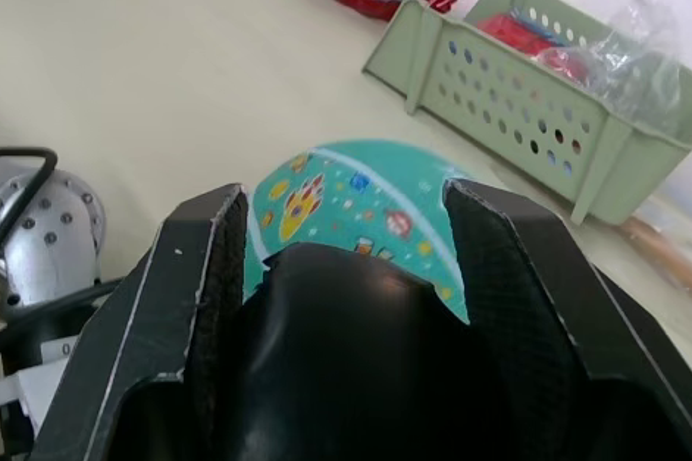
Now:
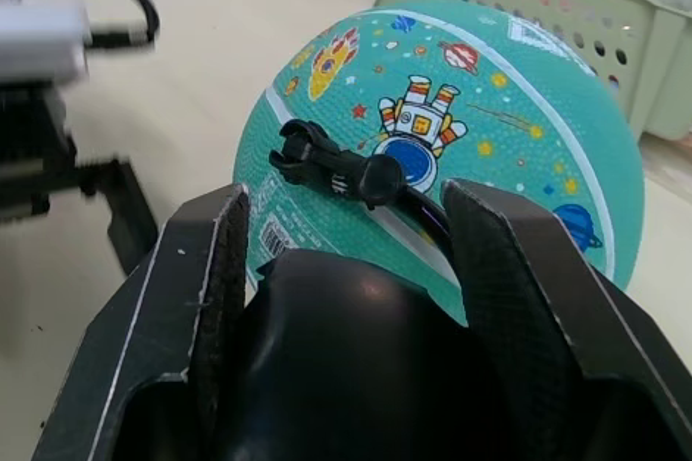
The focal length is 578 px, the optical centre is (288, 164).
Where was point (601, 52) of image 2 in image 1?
[560, 139]
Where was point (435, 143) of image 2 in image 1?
hidden
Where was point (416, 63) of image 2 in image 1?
[363, 222]
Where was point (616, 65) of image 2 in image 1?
[571, 153]
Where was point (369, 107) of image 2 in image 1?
hidden
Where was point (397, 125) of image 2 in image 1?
hidden
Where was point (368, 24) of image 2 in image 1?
[334, 174]
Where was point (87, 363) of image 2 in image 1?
on the gripper
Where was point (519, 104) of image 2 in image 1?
[434, 266]
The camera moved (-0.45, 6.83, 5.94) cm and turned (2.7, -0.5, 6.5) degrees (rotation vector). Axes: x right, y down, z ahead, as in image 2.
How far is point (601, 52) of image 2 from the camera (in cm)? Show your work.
In image 1: (560, 139)
Lens distortion: small
Corrected for the turn = (560, 139) rotated by (-2.7, 0.5, -6.5) degrees = (563, 135)
Parallax in y = 135 - 52 = 83 px
Pixels from centre = 135 - 164 = -29 px
Depth = (focal length · move down - pixels from centre · move ahead) / parallax = (578 · 6.83 - (-29) · 5.94) / 83 = (3947.74 - (-172.26)) / 83 = 4120 / 83 = 49.6 cm
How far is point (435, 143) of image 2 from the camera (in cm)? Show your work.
In image 1: hidden, so can't triangulate
Estimated depth ≈ 18.3 cm
